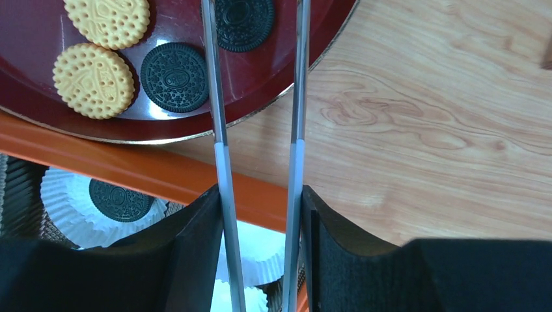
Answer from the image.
If you faced the camera, which of your ears, right or left, would be farther from the dark red plate near (39,32)?
Answer:
left
To slip past the dark red plate near (39,32) without contact, should the gripper travel along the right or left part of the frame?
Answer:
right
